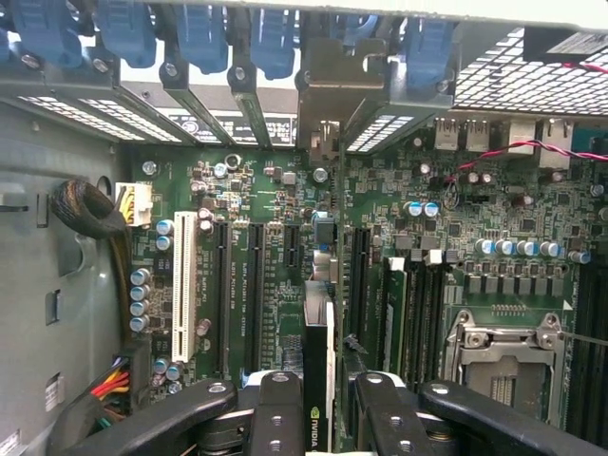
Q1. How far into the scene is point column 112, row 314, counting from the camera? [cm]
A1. About 21.5 cm.

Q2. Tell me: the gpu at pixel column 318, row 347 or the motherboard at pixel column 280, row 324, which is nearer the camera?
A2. The gpu.

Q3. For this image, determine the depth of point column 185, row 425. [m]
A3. About 0.085 m.

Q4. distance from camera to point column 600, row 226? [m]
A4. About 0.229 m.

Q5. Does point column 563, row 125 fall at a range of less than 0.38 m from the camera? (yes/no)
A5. Yes.

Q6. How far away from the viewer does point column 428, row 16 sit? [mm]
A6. About 72 mm.

